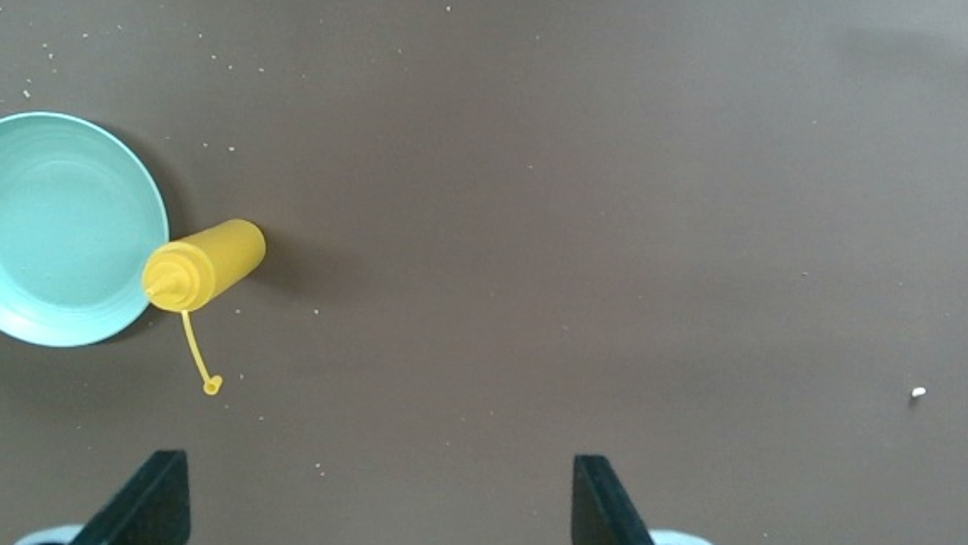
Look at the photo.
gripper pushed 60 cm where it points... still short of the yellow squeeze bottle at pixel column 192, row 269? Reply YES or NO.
NO
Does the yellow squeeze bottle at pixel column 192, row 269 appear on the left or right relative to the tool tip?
left
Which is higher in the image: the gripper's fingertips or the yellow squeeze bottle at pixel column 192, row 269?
the yellow squeeze bottle at pixel column 192, row 269
